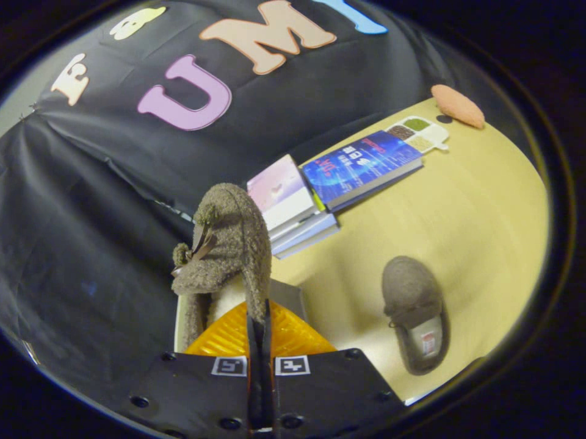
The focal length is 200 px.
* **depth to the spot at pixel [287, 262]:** 44.9 cm
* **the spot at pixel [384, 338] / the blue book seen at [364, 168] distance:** 37.9 cm
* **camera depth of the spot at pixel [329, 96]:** 60.7 cm
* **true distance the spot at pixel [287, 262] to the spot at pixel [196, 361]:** 40.0 cm
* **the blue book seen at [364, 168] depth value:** 41.2 cm
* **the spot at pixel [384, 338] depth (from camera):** 24.1 cm
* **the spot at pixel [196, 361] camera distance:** 5.3 cm
